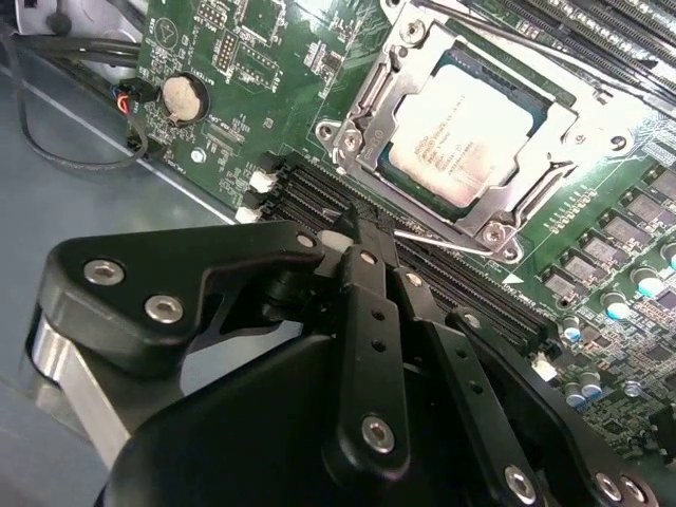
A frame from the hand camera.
From this vantage point, how far off is the point at (206, 172) (centimetres)? Tell me briefly.
=> From the viewpoint of this photo, the point at (206, 172) is 21.2 cm away.
The point at (574, 125) — depth (centimetres)? Tell me briefly.
=> The point at (574, 125) sits 14.3 cm from the camera.
Please tell me the depth of the point at (605, 336) as seen from the camera. Report lengths in centimetres. Tell me briefly.
=> The range from the camera to the point at (605, 336) is 18.0 cm.
How far off is the point at (195, 266) from whoever took this picture (centimetres)? Tell me briefly.
=> The point at (195, 266) appears at a camera distance of 8.2 cm.
Give the depth of the point at (548, 365) relative to the camera. Report lengths in centimetres. Tell me briefly.
=> The distance from the camera to the point at (548, 365) is 17.7 cm.
how far away is the point at (353, 66) from the camera in this shot
Report lengths in centimetres. Tell me briefly.
=> In this image, the depth of the point at (353, 66) is roughly 16.4 cm.
What's the depth to the point at (279, 375) (centimetres)? Tell me briefly.
=> The distance between the lens and the point at (279, 375) is 7.3 cm.
Can you measure the point at (195, 266) to the point at (605, 336) (centimetres)? Tell me briefly.
=> The estimated distance from the point at (605, 336) to the point at (195, 266) is 17.7 cm.
